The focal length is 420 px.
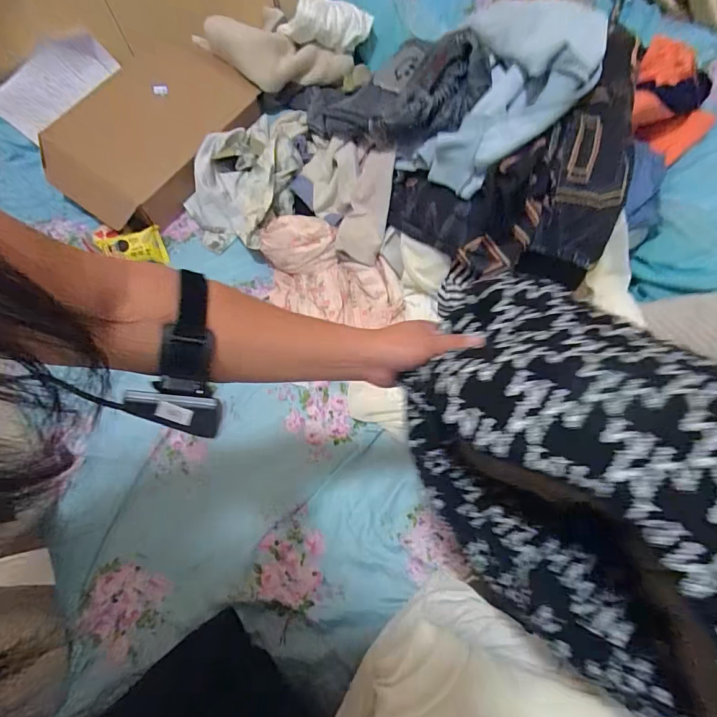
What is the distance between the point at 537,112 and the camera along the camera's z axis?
0.532 meters

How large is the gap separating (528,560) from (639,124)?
26.74 inches

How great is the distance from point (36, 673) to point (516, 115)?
904mm

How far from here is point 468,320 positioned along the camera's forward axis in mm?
390

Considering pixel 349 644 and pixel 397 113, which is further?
pixel 397 113

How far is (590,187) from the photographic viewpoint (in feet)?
1.795

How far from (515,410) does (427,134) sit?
1.591ft

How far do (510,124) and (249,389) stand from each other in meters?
0.543

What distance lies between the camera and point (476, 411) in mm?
284

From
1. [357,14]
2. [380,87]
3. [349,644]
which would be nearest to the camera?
[349,644]

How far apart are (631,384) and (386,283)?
0.494 m

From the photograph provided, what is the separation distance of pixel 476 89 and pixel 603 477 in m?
0.557

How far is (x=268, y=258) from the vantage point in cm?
76.4

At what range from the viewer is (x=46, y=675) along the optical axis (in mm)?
492

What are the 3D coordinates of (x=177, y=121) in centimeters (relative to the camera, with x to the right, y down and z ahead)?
(-46.7, -61.2, 108.5)

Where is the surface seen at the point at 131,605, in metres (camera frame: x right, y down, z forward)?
(-0.302, 0.328, 0.558)

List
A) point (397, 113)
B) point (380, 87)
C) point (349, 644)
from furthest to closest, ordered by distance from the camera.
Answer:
point (380, 87)
point (397, 113)
point (349, 644)

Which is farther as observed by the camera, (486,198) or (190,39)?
(190,39)

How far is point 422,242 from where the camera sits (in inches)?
26.28

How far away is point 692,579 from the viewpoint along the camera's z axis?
20.7 centimetres

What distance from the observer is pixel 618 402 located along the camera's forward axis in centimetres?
26.0

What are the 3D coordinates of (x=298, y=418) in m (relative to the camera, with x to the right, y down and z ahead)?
(-0.098, 0.098, 0.680)

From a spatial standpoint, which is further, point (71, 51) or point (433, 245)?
point (71, 51)
